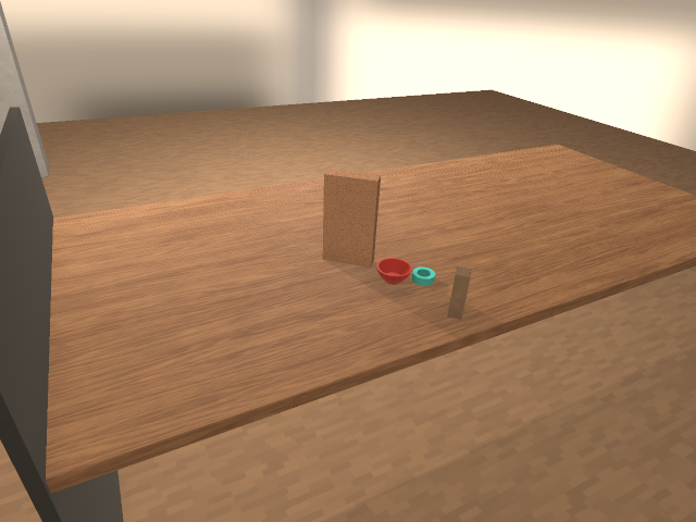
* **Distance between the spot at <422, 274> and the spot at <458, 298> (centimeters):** 17.1 cm
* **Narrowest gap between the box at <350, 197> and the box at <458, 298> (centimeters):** 22.0 cm
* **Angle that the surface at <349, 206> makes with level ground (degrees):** 90°
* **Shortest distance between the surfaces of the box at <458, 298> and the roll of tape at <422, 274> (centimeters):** 8.7 cm
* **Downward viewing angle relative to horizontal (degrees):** 31°
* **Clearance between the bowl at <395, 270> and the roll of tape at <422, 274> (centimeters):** 0.9 cm
